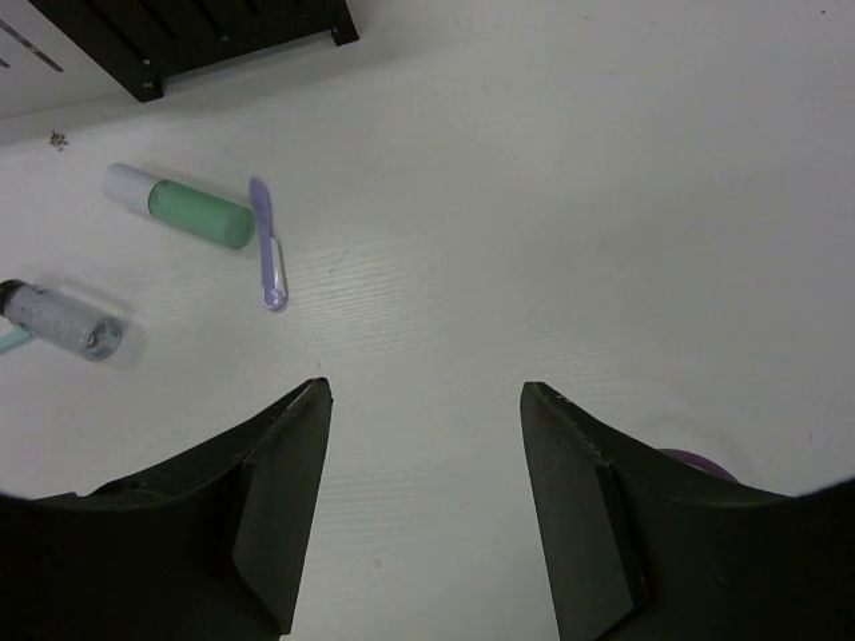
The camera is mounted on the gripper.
**What forward advance puts the fingertips level with the tube at (187, 207)? Tell me briefly.**
Close to 21.5 centimeters.

**Fingertips to the vial at (64, 318), what's the distance? Tell me briefly.**
The gap is 32.9 centimeters.

**Estimate the left/right move needed to align the gripper with the tube at (187, 207). Tell me briefly.**
Looks like 16.6 centimeters to the left.

